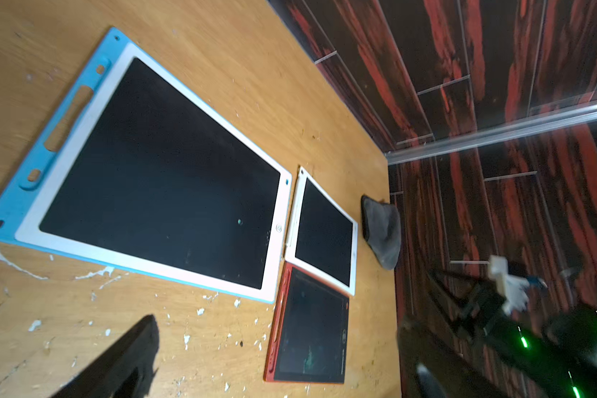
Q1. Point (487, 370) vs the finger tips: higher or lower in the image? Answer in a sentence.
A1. Point (487, 370) is lower in the image.

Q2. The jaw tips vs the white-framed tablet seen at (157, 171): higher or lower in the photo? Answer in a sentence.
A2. The jaw tips are lower in the photo.

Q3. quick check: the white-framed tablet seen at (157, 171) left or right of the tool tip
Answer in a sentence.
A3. Horizontally, the white-framed tablet seen at (157, 171) is offset from the gripper to the left.

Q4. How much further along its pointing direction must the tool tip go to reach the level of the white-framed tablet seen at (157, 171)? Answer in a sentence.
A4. Moving straight along its axis, the tool tip reaches the level of the white-framed tablet seen at (157, 171) after 16.2 cm.

